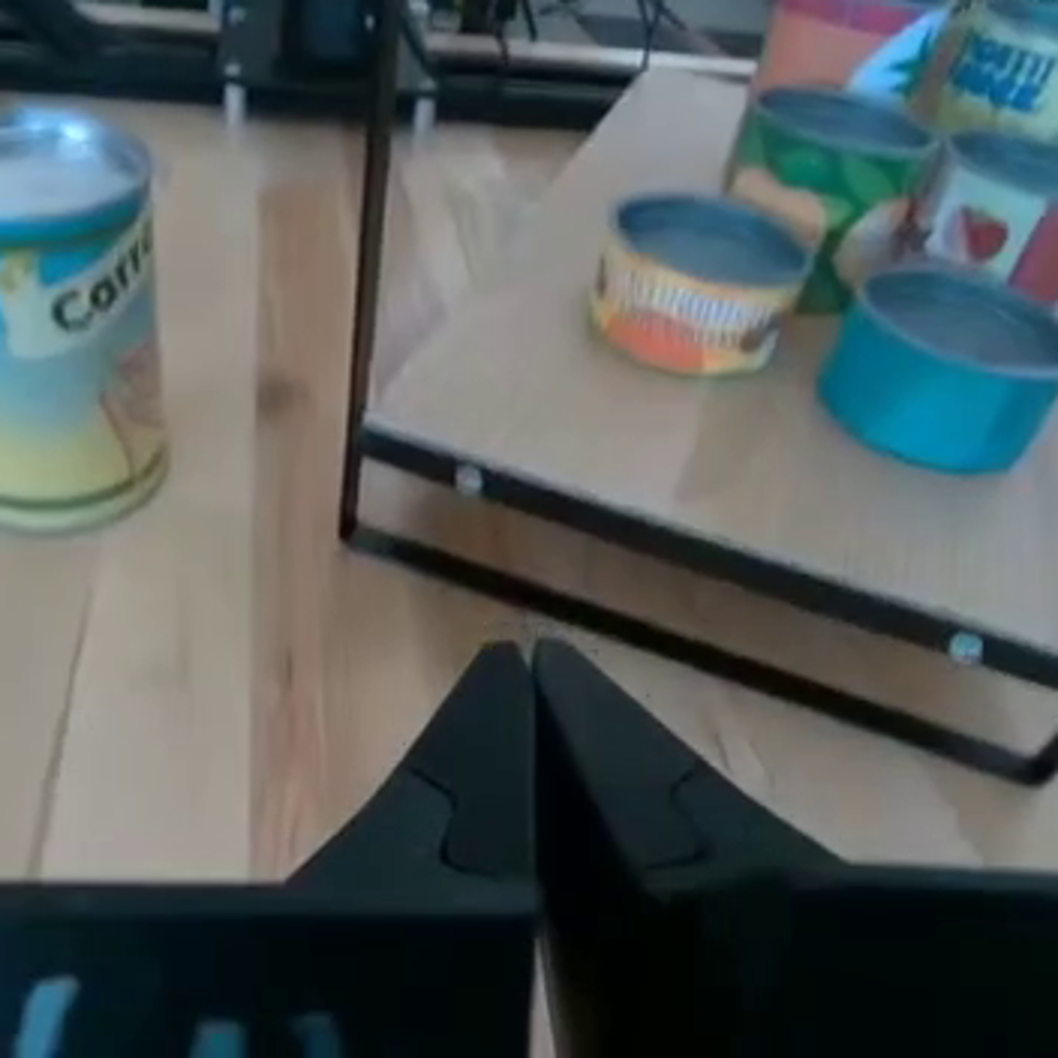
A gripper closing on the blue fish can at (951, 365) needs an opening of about 6.0 cm.
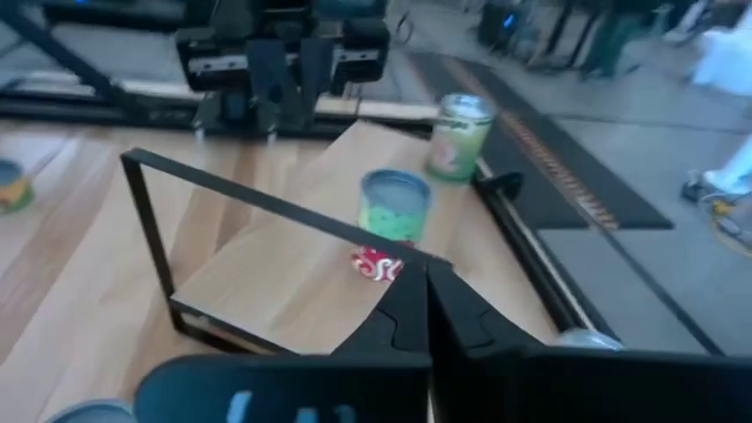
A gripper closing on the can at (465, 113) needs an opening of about 6.7 cm.
